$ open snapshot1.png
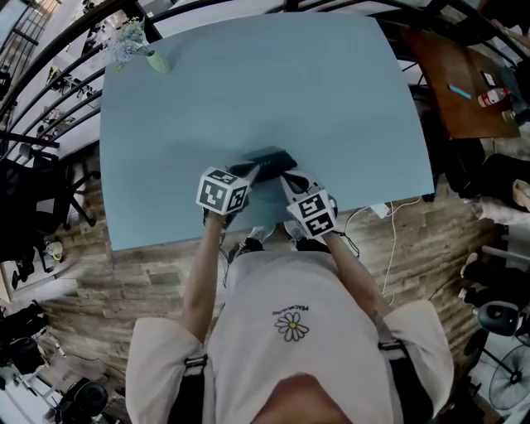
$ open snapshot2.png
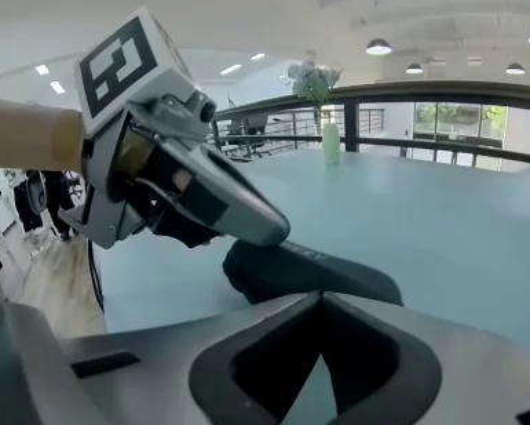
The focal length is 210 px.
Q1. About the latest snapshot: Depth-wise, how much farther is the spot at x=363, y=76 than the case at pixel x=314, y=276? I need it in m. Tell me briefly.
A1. by 5.10 m

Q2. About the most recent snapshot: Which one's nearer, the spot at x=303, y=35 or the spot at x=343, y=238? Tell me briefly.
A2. Looks like the spot at x=343, y=238.

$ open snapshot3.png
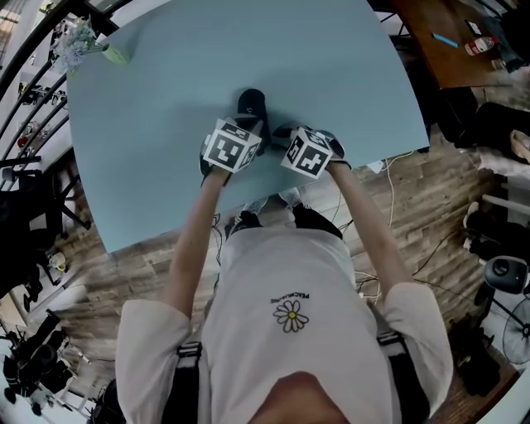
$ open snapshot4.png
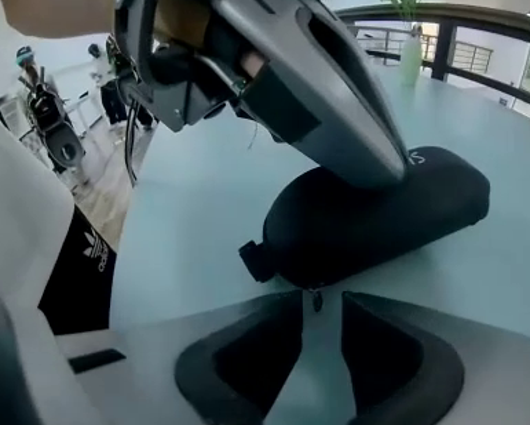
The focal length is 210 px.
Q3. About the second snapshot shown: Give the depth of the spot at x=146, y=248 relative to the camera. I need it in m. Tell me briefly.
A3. The depth is 0.34 m.

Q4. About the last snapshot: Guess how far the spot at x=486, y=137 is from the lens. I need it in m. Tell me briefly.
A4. About 0.20 m from the camera.

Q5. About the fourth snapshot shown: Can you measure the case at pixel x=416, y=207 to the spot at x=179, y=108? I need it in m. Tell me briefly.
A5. Just about 0.16 m.

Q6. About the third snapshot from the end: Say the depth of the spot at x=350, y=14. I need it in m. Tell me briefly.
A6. Roughly 3.40 m.

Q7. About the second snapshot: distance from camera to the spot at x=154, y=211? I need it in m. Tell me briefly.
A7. It's about 0.17 m away.

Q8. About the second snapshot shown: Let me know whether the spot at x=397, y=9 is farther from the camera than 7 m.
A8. no

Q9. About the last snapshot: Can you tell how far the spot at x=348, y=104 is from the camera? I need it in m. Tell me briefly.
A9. 0.08 m, roughly.

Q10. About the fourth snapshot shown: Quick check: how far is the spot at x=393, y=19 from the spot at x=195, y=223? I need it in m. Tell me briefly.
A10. Roughly 1.05 m in a straight line.

